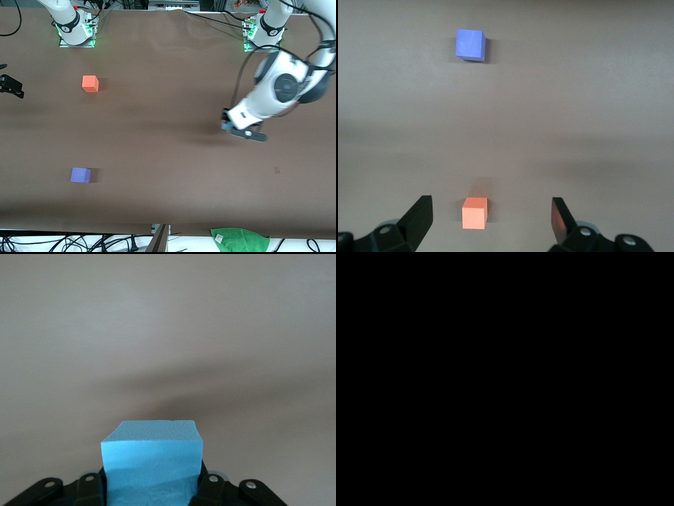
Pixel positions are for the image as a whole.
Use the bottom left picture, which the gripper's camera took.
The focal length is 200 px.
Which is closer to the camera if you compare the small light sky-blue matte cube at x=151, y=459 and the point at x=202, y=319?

the small light sky-blue matte cube at x=151, y=459

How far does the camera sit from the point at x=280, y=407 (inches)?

roughly 14.4 inches

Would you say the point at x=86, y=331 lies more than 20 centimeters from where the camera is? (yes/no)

yes

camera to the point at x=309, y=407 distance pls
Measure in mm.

roughly 372 millimeters

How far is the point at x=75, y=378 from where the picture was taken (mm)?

roughly 326 millimeters

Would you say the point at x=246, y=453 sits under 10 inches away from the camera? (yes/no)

no

